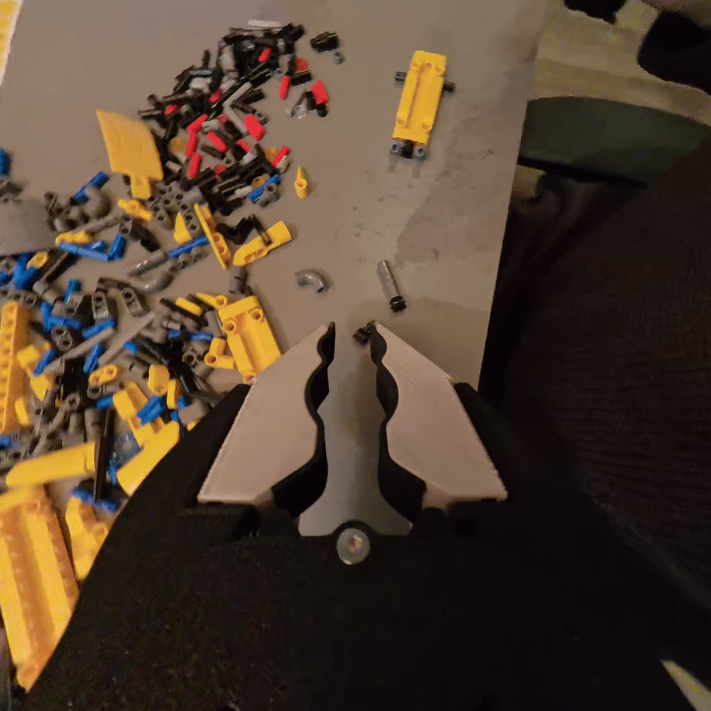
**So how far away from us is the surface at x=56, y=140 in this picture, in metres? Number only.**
0.198

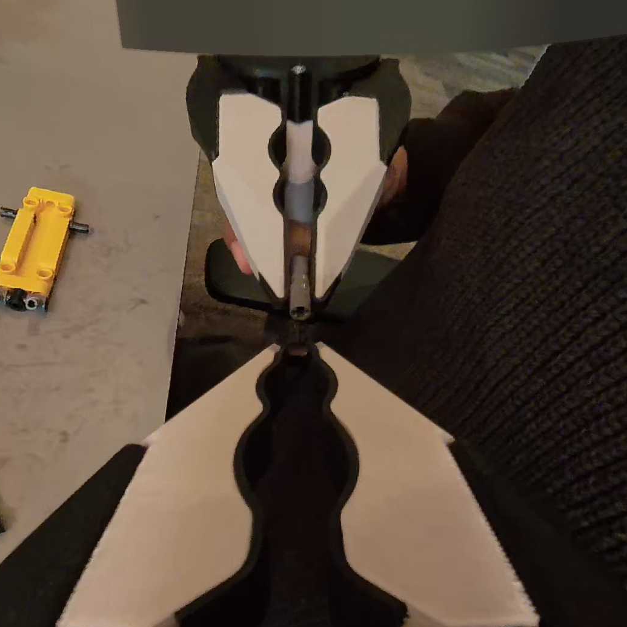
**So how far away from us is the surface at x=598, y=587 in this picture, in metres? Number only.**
0.064

